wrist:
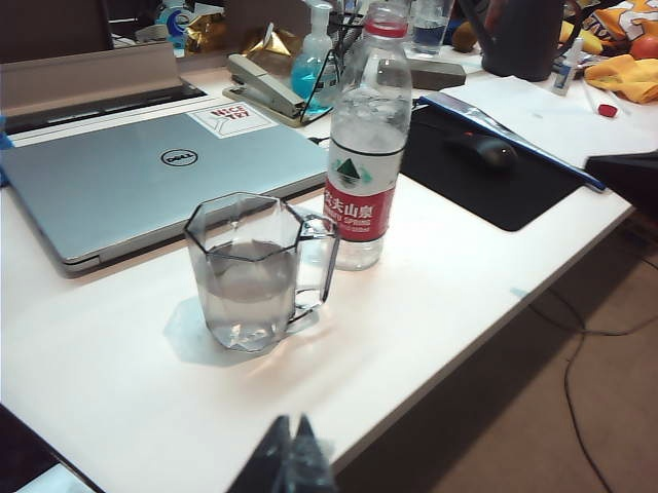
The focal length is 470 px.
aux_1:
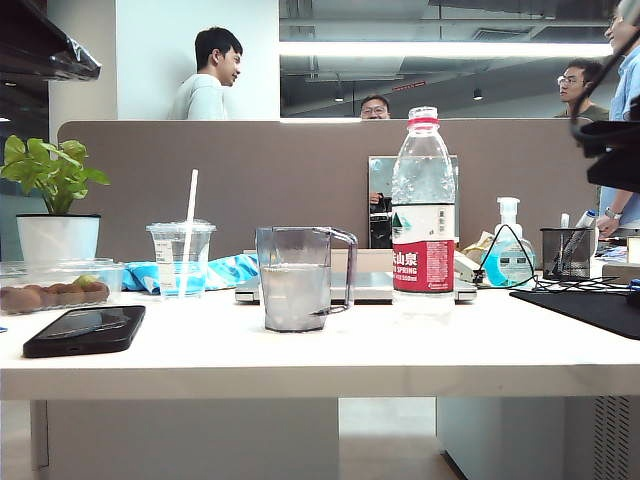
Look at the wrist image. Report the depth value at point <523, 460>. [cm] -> The camera is 108.6 centimeters from point <523, 460>.
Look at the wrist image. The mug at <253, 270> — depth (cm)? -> Around 30.0 centimeters.
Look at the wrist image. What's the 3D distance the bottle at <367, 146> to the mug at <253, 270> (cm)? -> Around 14.1 centimeters.
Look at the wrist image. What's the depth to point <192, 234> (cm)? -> The camera is 30.3 centimeters from point <192, 234>.
